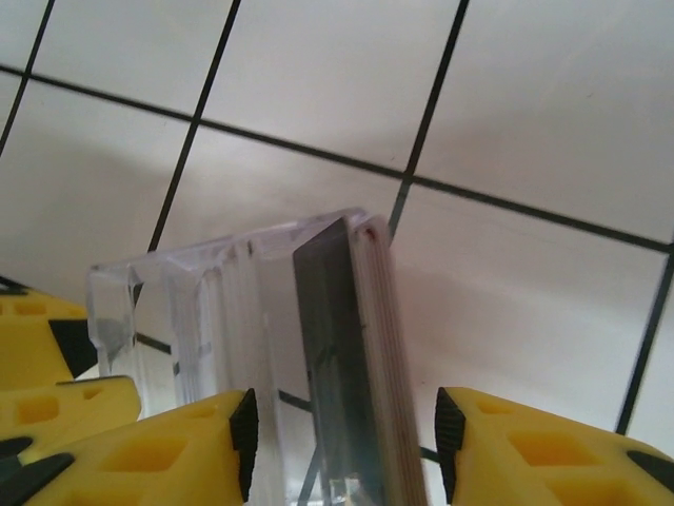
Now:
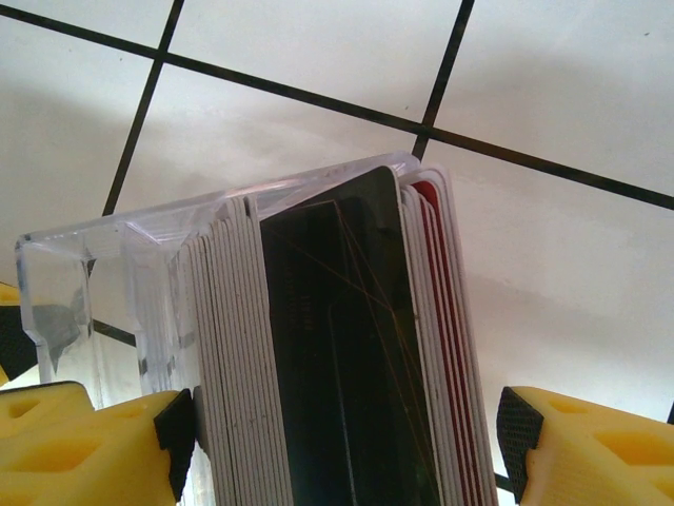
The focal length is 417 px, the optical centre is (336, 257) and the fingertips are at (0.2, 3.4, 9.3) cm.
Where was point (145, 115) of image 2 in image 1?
[183, 167]
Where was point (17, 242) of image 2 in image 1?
[87, 272]
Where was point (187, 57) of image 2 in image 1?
[217, 121]
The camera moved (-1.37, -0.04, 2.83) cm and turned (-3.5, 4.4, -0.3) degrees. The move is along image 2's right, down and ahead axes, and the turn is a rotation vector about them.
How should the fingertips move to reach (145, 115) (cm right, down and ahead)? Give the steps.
In image 1: (183, 167)
Lens distortion: small
With the camera's turn undone = (183, 167) rotated by (3.5, -4.4, 0.3) degrees = (143, 136)
Disparity in y = 136 - 115 = 21 px
Pixels from centre = 136 - 257 = -121 px
Depth = (focal length × move down - pixels from centre × move ahead) / disparity = (417 × (-0.04) - (-121) × 2.83) / 21 = (-16.68 - (-342.43)) / 21 = 325.75 / 21 = 15.5 cm
Right of the camera = (x - centre x) × depth / focal length = (145 - 336) × 15.5 / 417 = -7.1 cm
Down from the camera = (y - centre y) × depth / focal length = (115 - 257) × 15.5 / 417 = -5.3 cm
Offset = (right, down, depth) - fingertips = (-7.1, -5.3, 15.5) - (0.2, 3.4, 9.3) = (-7.3, -8.7, 6.2) cm
Between the fingers? no
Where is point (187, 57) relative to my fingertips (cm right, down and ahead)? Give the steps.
In image 1: (217, 121)
Lens distortion: small
With the camera's turn undone = (217, 121) rotated by (3.5, -4.4, 0.3) degrees = (179, 88)
Disparity in y = 88 - 57 = 31 px
Pixels from centre = 88 - 257 = -169 px
Depth = (focal length × move down - pixels from centre × move ahead) / disparity = (417 × (-0.04) - (-169) × 2.83) / 31 = (-16.68 - (-478.27)) / 31 = 461.59 / 31 = 14.9 cm
Right of the camera = (x - centre x) × depth / focal length = (187 - 336) × 14.9 / 417 = -5.3 cm
Down from the camera = (y - centre y) × depth / focal length = (57 - 257) × 14.9 / 417 = -7.1 cm
Offset = (right, down, depth) - fingertips = (-5.3, -7.1, 14.9) - (0.2, 3.4, 9.3) = (-5.5, -10.5, 5.6) cm
Between the fingers? no
